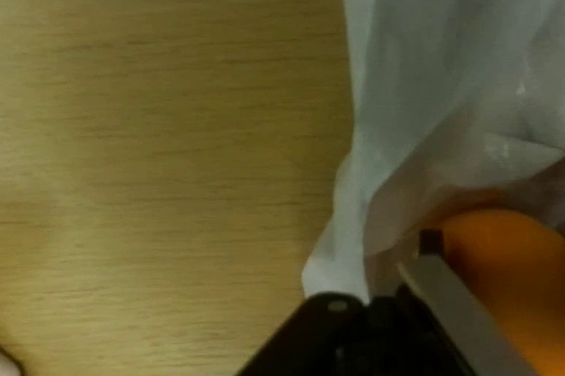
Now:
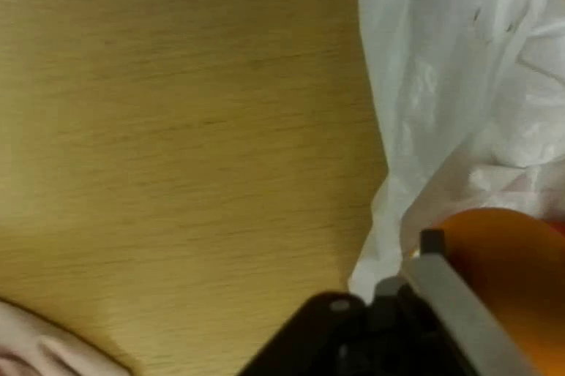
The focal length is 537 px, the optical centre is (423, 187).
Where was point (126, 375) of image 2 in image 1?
[15, 371]
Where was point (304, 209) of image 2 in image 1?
[258, 178]
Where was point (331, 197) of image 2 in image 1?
[295, 165]
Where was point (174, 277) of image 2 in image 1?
[81, 252]
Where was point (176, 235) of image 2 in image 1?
[83, 196]
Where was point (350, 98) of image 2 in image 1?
[331, 25]
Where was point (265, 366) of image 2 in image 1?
on the gripper
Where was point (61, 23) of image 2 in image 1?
out of view
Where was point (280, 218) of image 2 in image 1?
[224, 187]
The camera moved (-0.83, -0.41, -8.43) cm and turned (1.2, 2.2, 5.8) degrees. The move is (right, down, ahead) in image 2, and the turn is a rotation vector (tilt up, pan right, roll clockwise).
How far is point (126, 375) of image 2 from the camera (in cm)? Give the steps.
Same point in image 1: (15, 371)
Lens distortion: small
Without the rotation = (15, 371) rotated by (-1.2, -2.2, -5.8) degrees = (0, 433)
Shift in x = 0 − 126 = -126 px
Pixels from centre = 0 − 423 = -423 px
Depth = (focal length × move right − pixels from centre × move ahead) / shift = (537 × (-0.83) − (-423) × (-8.43)) / (-126) = (-445.71 − 3565.89) / (-126) = -4011.6 / (-126) = 31.8 cm
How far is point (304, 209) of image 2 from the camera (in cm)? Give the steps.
Same point in image 1: (258, 178)
Lens distortion: small
Without the rotation = (258, 178) rotated by (-1.2, -2.2, -5.8) degrees = (236, 207)
Shift in x = 236 − 304 = -68 px
Pixels from centre = 236 − 423 = -187 px
Depth = (focal length × move right − pixels from centre × move ahead) / shift = (537 × (-0.83) − (-187) × (-8.43)) / (-68) = (-445.71 − 1576.41) / (-68) = -2022.12 / (-68) = 29.7 cm
